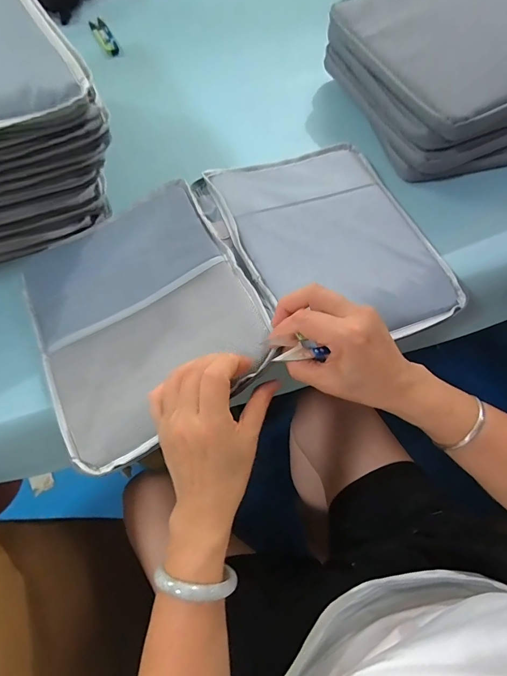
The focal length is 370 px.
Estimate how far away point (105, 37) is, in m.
0.617
